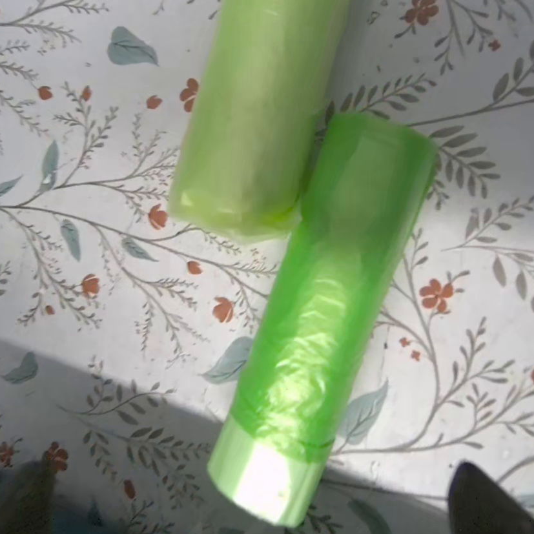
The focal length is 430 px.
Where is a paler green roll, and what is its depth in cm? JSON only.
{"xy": [257, 112], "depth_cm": 15.6}
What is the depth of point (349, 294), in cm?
15.5
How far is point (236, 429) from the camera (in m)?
0.170
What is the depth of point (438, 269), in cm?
18.1
